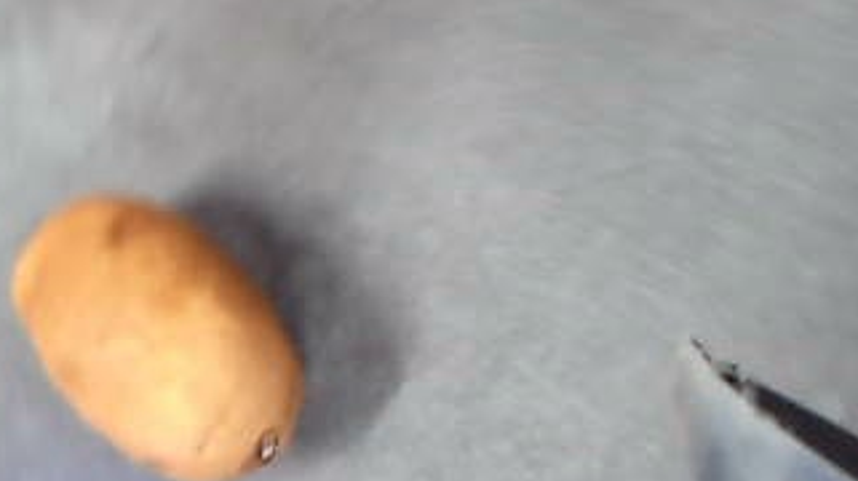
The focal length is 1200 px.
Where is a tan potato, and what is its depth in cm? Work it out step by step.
Location: (164, 346)
Edges: (42, 224), (275, 456)
Span in pixels = √((275 − 42)² + (456 − 224)²) = 329 px
Actual span ≈ 9.0 cm
Depth = focal length × actual span ÷ span in pixels = 1200 × 9.0 ÷ 329 = 32.8 cm
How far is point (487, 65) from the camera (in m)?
0.345
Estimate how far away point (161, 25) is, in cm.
39.6
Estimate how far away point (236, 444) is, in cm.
30.7
